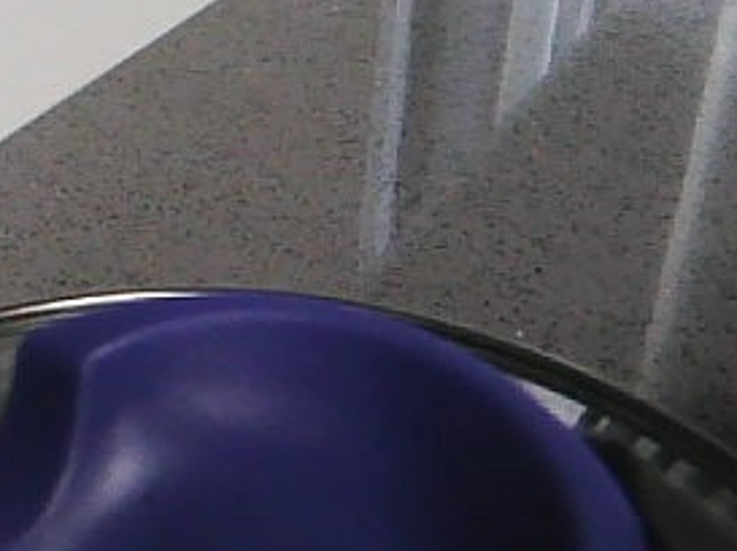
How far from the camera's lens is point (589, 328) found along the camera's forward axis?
43.2 cm

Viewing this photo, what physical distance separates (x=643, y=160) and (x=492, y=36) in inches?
4.14

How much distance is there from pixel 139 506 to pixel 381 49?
47.5 cm

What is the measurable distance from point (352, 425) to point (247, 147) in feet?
1.285

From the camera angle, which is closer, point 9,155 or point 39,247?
point 39,247

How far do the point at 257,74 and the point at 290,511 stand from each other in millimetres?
446

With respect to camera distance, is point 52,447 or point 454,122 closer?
point 52,447

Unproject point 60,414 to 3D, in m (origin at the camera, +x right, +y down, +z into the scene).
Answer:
(-0.025, 0.011, 0.107)

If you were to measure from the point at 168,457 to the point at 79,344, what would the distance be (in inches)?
0.47

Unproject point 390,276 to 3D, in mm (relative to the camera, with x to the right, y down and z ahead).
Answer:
(7, 0, 446)

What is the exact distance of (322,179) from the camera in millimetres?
487

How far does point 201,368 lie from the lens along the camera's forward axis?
0.371 ft

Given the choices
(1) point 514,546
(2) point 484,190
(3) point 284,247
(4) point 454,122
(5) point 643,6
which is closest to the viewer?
(1) point 514,546

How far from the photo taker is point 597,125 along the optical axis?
53.3cm

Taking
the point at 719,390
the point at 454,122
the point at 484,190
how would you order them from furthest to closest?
the point at 454,122 → the point at 484,190 → the point at 719,390

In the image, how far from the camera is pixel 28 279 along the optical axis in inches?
16.71

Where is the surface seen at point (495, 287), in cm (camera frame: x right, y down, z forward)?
(4.1, 0.4, 44.5)

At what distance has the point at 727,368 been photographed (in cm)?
42.1

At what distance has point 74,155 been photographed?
0.483 meters

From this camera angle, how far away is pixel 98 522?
104 millimetres

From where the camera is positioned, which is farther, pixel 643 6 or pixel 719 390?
pixel 643 6

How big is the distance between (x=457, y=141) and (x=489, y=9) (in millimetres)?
114

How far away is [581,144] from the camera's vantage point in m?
0.521
